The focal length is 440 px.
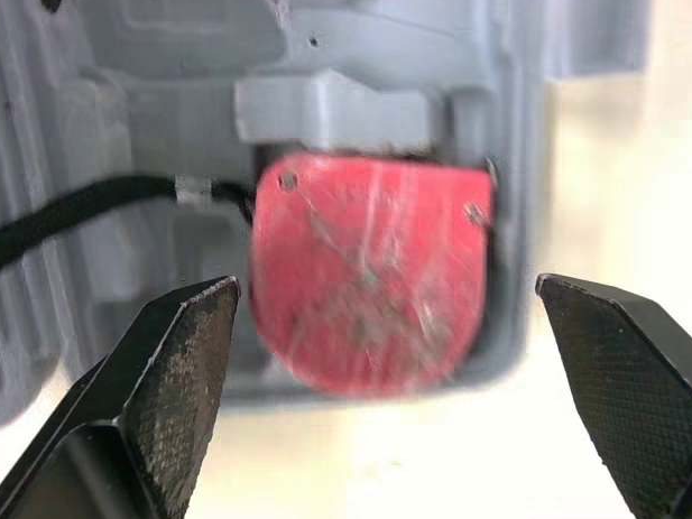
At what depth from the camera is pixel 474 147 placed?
0.113m

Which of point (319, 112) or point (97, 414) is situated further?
point (319, 112)

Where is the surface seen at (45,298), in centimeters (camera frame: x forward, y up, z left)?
(10.4, -0.9, 7.2)

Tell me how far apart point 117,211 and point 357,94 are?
0.209ft

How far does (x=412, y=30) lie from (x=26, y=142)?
0.092 m

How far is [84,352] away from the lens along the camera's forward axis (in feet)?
0.363

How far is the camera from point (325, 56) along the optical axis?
108mm

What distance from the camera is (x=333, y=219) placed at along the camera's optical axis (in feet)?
0.321

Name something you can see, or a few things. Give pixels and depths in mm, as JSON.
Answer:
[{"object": "tape measure", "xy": [370, 275], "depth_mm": 99}]

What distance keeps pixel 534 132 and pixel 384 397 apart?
0.076 meters

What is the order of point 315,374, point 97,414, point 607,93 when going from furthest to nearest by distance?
point 607,93 > point 315,374 > point 97,414

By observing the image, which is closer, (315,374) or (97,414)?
(97,414)

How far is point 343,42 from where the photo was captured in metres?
0.108

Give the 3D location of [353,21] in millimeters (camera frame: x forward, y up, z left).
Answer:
(107, 57, -2)

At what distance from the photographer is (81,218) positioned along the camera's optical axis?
0.101m

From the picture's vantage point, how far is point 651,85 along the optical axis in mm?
121

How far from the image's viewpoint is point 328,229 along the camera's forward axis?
0.321 ft
